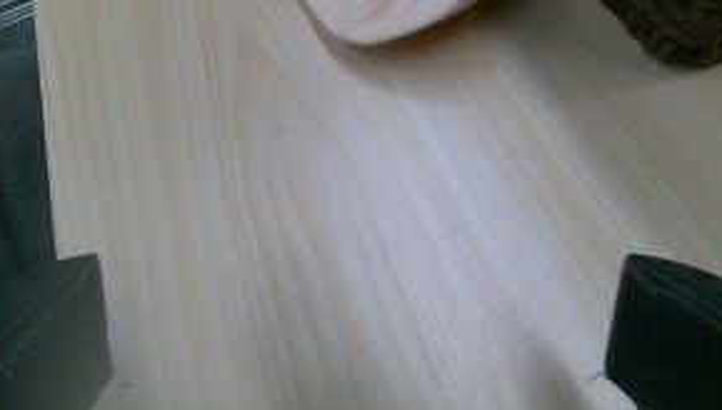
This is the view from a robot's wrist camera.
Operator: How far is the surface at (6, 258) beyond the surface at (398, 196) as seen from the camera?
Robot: About 103mm
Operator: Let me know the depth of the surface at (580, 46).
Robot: About 164mm
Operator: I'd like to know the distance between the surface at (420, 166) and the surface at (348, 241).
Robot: About 29mm
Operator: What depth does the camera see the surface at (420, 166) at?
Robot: About 148mm
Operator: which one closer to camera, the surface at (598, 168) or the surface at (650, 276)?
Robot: The surface at (650, 276)
